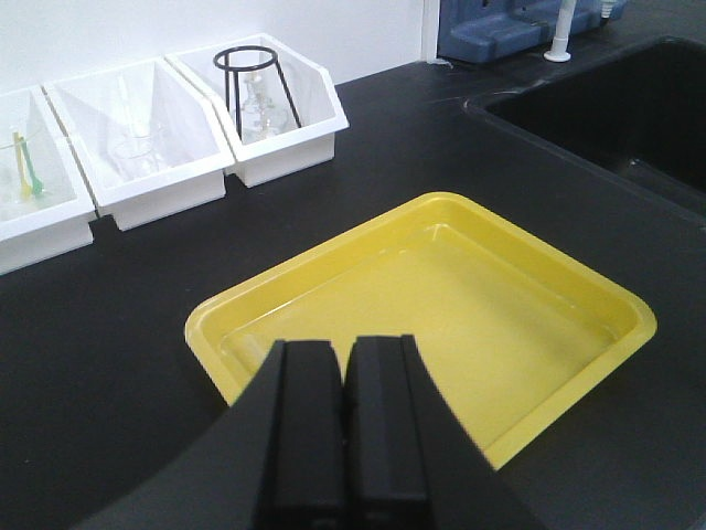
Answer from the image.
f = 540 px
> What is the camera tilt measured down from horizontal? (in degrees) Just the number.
42
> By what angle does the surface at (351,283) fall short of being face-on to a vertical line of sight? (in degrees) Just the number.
3
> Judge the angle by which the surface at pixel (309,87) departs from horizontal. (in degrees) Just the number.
82
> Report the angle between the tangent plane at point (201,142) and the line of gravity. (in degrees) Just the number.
6
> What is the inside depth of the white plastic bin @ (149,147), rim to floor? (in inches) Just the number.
4.0
